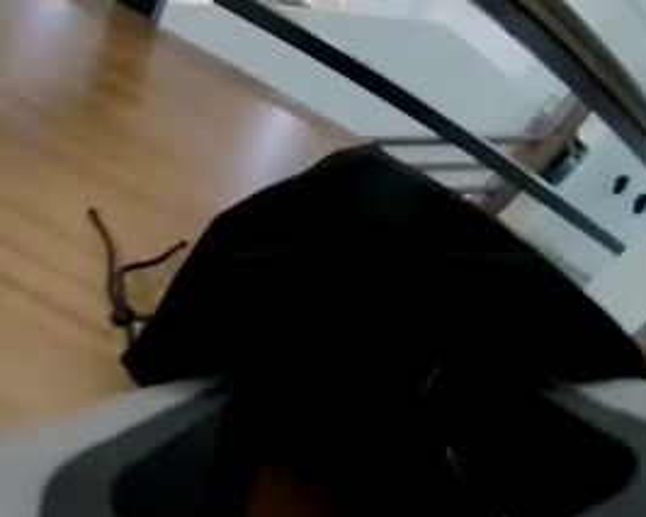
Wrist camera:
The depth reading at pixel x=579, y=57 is 40.2 centimetres.
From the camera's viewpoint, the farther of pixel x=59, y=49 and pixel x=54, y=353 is pixel x=59, y=49.
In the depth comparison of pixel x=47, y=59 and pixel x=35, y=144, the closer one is pixel x=35, y=144.
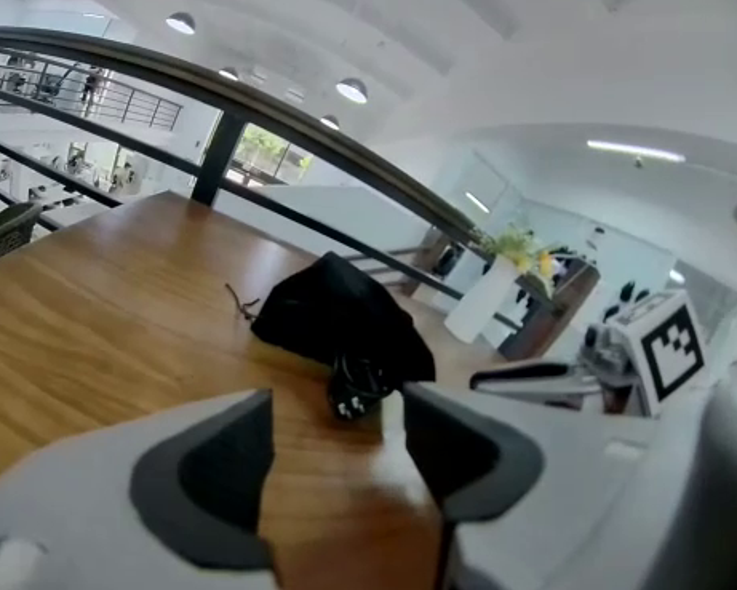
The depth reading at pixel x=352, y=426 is 24.6 centimetres.
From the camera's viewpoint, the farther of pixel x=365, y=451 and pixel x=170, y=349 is pixel x=365, y=451.
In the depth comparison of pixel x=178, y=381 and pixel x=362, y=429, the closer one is pixel x=178, y=381.
